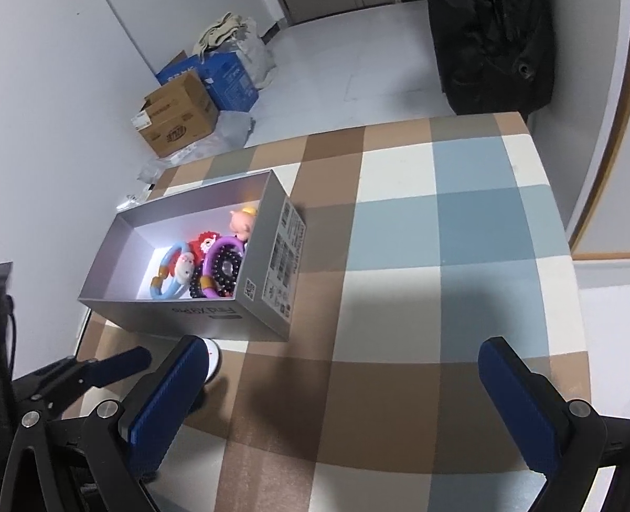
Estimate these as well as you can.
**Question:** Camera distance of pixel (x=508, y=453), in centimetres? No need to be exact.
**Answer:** Around 12 centimetres.

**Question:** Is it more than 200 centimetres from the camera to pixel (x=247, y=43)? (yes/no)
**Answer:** No.

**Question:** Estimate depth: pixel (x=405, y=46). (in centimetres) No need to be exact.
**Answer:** Maybe 125 centimetres.

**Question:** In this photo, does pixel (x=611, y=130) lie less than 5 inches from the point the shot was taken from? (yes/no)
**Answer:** No.

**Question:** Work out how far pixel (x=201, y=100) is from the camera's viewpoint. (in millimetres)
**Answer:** The camera is 1031 millimetres from pixel (x=201, y=100).

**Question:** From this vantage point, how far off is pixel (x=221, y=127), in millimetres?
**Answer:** Roughly 1107 millimetres from the viewpoint.

